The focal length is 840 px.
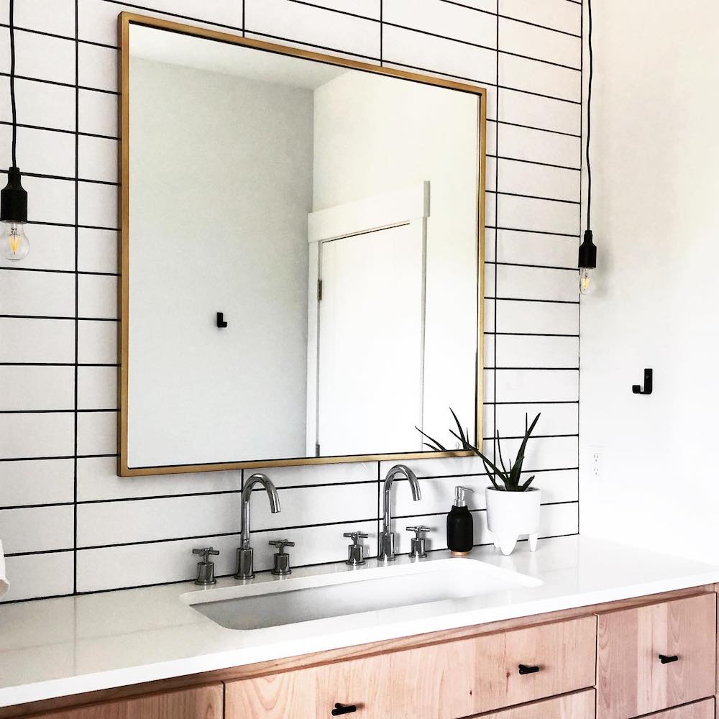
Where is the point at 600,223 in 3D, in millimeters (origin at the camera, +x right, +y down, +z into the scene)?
(686, -385, 2387)

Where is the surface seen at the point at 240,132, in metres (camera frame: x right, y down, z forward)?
(-0.27, -0.52, 1.91)

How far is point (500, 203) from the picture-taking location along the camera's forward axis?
229 cm

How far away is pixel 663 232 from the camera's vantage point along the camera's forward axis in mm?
2189

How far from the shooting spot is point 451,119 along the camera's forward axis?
2.20 meters

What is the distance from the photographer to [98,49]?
1.77m

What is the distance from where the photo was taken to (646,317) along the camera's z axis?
7.35 ft

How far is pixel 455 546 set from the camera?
2129 millimetres

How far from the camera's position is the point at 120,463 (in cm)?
177

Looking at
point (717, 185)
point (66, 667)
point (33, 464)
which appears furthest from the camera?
point (717, 185)

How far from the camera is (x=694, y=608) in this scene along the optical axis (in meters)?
1.93

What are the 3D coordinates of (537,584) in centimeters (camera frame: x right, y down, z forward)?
(39, 50, 186)

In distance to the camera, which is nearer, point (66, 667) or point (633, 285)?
point (66, 667)

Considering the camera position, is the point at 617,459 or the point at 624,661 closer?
the point at 624,661

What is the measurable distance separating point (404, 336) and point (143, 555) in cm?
82

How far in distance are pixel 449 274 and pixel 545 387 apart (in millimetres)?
456

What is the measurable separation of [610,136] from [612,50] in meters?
0.25

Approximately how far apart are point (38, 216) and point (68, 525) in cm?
64

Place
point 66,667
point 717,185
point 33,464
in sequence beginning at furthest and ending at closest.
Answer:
point 717,185 > point 33,464 > point 66,667

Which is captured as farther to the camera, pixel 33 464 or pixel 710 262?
pixel 710 262

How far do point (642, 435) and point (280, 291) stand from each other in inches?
41.5

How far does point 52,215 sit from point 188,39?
1.63 feet

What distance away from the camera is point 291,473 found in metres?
1.99
